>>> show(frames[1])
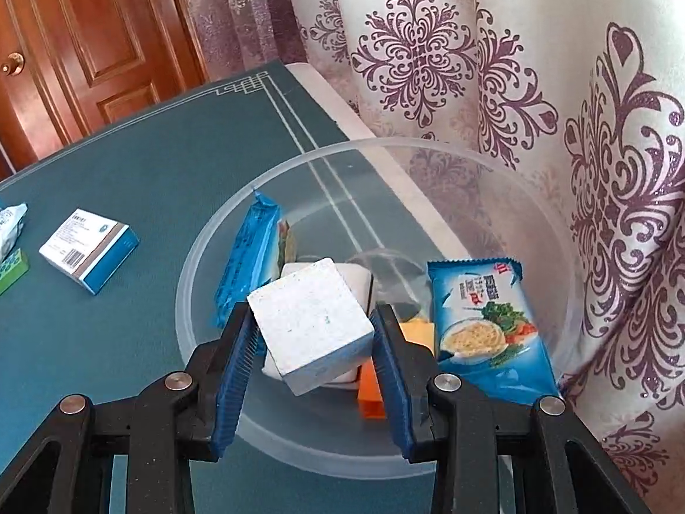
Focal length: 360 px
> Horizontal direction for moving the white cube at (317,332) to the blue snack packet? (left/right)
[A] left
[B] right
[B]
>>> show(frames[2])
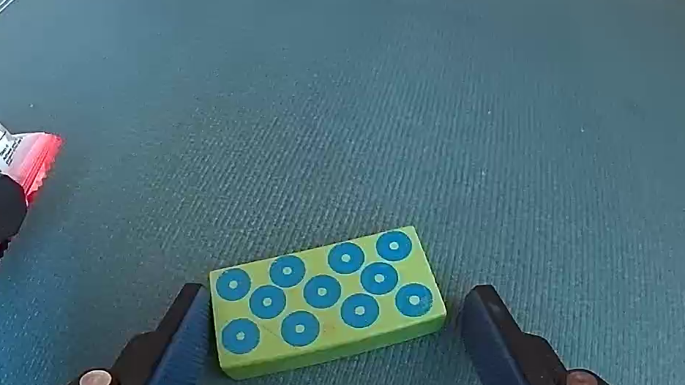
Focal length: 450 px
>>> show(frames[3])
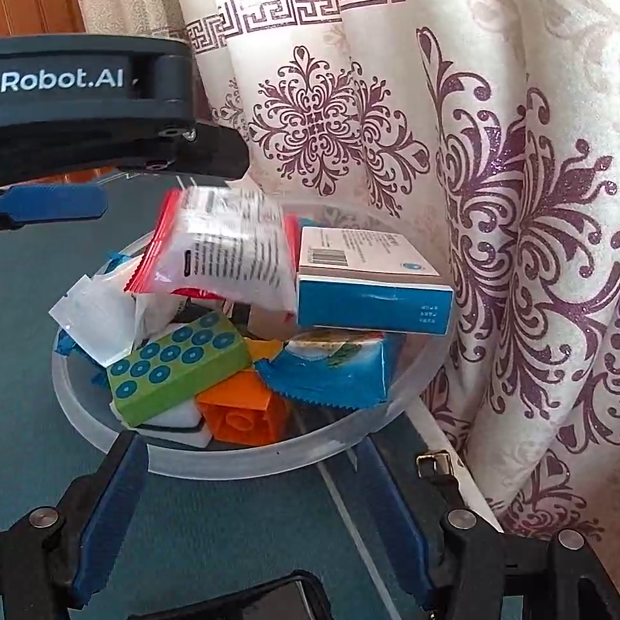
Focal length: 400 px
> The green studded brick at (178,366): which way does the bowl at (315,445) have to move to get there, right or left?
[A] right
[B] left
[B]
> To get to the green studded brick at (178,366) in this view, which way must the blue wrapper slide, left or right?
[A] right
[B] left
[B]
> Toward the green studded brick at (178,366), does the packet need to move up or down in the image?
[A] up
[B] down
[B]
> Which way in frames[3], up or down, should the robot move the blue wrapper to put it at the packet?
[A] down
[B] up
[B]
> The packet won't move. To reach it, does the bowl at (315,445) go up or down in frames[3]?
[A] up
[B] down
[A]
